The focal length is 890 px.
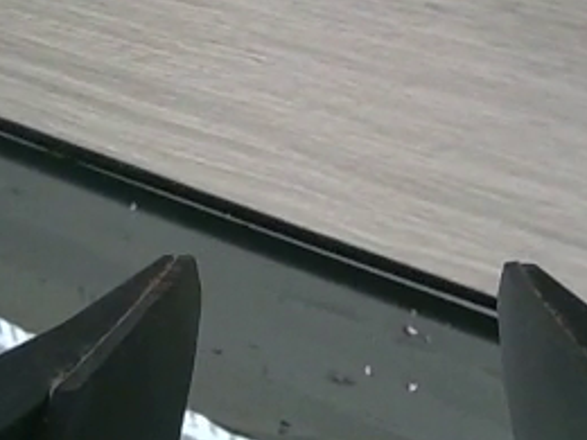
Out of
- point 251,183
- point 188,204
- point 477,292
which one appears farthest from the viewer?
point 188,204

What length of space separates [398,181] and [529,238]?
45mm

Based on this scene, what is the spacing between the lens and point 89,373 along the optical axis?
94 millimetres

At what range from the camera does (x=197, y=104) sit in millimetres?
312

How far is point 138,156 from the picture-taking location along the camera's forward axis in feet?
1.126

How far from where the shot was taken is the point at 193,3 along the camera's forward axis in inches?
11.31

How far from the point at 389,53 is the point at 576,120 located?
5.8cm

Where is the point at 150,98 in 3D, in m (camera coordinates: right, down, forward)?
(-0.051, -0.044, 0.322)

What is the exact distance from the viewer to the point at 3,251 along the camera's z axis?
16.79 inches

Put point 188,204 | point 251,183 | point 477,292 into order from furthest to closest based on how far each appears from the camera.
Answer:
1. point 188,204
2. point 251,183
3. point 477,292

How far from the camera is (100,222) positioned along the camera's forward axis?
0.377 meters

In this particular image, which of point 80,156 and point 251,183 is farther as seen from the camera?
point 80,156

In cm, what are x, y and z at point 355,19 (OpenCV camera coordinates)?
(1.8, -5.9, 25.8)

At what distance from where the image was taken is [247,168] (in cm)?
31.6

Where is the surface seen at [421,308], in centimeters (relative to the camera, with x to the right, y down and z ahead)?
(4.5, 3.1, 31.0)

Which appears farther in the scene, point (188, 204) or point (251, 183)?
point (188, 204)

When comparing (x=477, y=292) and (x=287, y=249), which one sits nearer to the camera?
(x=477, y=292)

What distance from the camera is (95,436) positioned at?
0.095 m

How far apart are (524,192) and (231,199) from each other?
0.115 metres

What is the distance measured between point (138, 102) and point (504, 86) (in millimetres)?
142

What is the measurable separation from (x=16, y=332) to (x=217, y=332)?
137 millimetres

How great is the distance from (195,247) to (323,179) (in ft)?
0.252

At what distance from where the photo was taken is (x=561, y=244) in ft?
0.863
